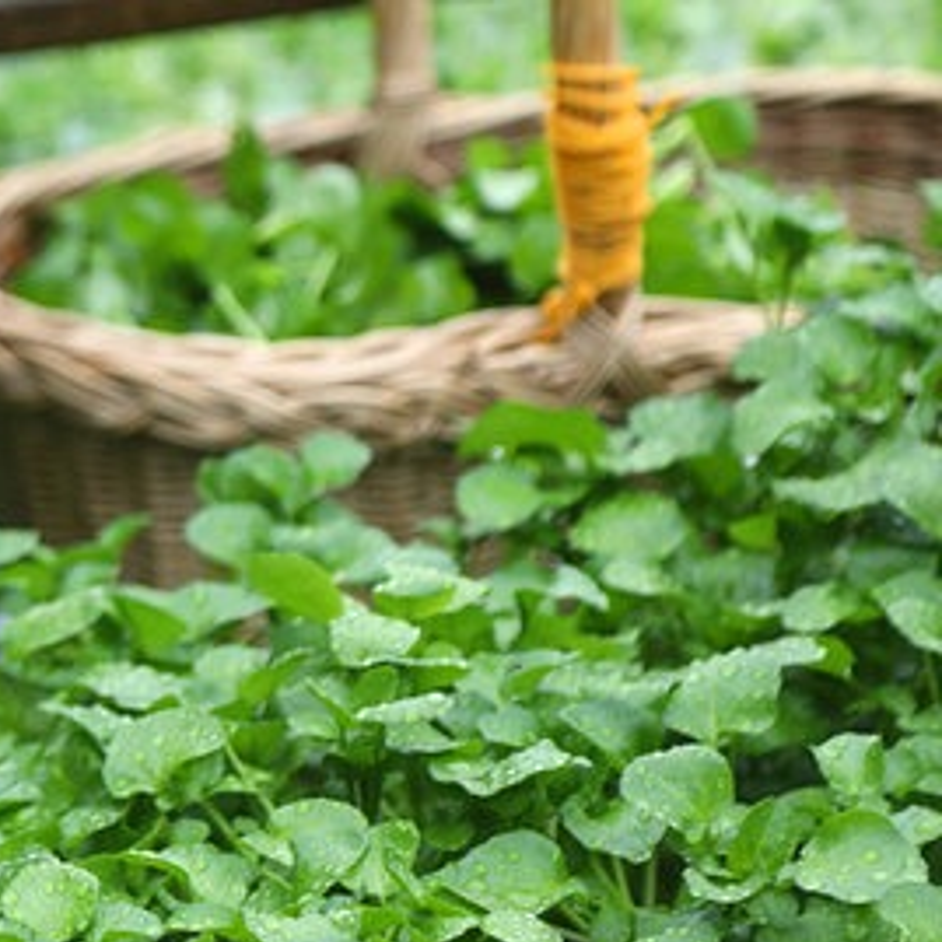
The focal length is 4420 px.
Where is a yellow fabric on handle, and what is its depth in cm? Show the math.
Position in the image: (597, 183)
Endpoints: (558, 337), (604, 64)
Size in the image = √((604 − 558)² + (337 − 64)²) = 277 px
Actual size ≈ 11.0 cm
Depth = focal length × actual size / size in the image = 4420 × 11.0 / 277 = 175.5 cm
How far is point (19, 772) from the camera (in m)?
1.466
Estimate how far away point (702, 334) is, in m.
1.788
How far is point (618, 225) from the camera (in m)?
1.766
